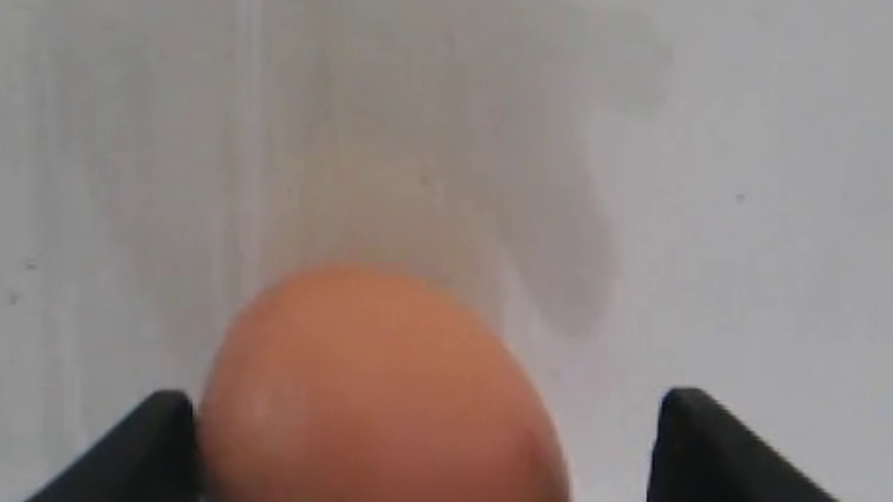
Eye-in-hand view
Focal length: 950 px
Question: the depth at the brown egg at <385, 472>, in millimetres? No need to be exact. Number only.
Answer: 103

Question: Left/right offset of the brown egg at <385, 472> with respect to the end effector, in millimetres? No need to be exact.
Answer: left by 5

